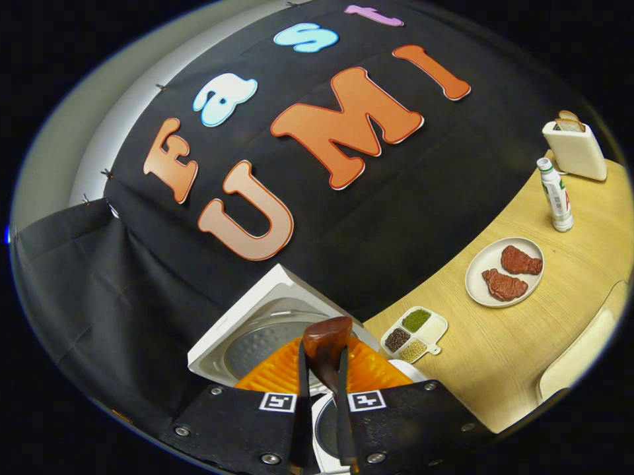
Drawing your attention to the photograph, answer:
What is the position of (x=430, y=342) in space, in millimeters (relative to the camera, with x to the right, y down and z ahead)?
(257, 269, 379)

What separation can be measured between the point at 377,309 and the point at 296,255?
0.379 meters

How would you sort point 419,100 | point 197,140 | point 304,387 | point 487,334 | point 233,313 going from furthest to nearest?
point 197,140 > point 419,100 > point 487,334 > point 233,313 > point 304,387

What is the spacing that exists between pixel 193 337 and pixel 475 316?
0.819 m

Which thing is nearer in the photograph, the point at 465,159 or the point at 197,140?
the point at 465,159

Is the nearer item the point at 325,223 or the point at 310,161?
the point at 310,161

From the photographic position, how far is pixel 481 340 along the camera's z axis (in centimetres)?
28.6

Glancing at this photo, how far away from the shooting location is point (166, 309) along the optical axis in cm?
55.8

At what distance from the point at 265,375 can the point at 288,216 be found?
585mm

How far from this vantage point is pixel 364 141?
0.532 m

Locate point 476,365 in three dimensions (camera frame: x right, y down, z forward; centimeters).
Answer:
(30.5, 27.6, 24.5)

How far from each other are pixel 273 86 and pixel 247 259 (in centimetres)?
67.4

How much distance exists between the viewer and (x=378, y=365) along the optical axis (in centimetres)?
9.1

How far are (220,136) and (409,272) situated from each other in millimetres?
813

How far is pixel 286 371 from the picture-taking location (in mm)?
91

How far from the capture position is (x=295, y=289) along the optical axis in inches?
7.87

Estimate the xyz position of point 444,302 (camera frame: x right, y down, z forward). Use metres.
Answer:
(0.338, 0.194, 0.467)

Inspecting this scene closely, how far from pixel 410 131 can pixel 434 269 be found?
1.673 feet

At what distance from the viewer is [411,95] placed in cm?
45.1

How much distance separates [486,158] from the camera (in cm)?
47.8

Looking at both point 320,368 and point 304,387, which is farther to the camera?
point 320,368

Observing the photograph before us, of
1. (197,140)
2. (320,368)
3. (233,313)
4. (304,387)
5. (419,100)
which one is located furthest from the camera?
(197,140)

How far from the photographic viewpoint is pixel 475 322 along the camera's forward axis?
333mm
